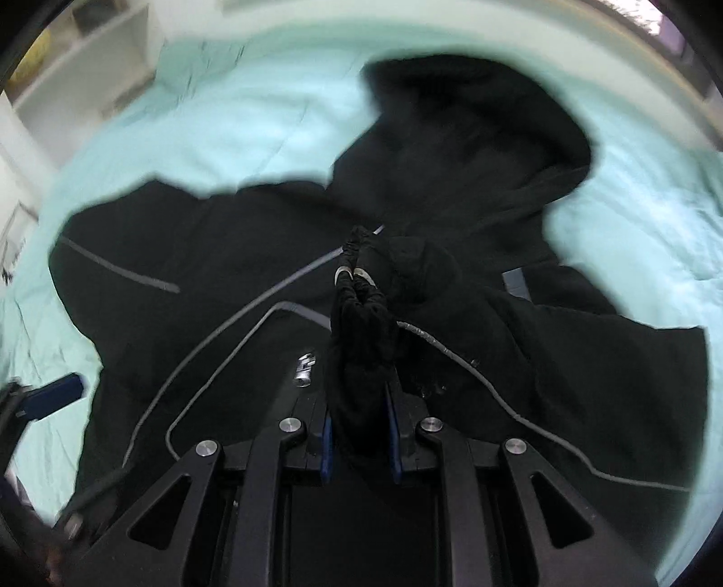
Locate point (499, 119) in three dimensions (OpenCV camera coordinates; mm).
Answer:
(169, -216, 248)

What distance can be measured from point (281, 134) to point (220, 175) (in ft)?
0.34

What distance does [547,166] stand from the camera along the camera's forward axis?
22.6cm

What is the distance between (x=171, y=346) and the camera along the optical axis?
21.1 cm

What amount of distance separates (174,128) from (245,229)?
1.438 feet

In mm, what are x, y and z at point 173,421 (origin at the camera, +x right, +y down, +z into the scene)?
(-161, 106, 186)

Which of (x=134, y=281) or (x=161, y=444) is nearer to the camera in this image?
(x=161, y=444)

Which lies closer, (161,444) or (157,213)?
(161,444)

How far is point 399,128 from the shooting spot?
25.0cm

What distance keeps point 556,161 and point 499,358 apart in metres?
0.24

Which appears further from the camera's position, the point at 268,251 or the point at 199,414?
the point at 268,251

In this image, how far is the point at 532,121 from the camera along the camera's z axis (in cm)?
22.0

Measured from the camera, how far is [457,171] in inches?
9.48

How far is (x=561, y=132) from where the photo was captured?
0.647 ft

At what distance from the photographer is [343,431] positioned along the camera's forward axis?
0.09m

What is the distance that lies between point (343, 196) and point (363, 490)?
9.45 inches

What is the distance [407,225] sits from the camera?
23.0 centimetres
